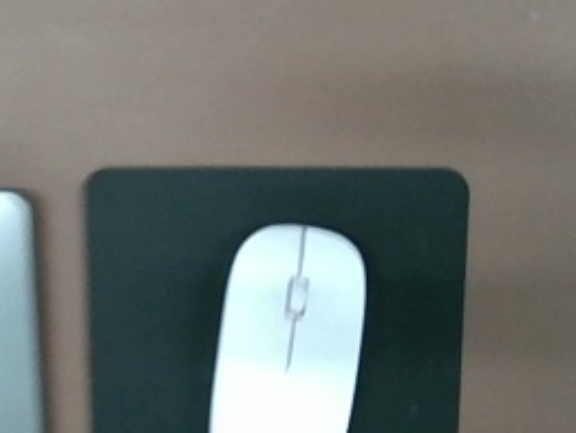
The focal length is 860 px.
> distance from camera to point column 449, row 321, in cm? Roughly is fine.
37 cm
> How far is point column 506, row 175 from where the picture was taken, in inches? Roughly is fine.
14 in
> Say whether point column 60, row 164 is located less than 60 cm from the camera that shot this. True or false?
true
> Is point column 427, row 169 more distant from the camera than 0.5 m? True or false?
false
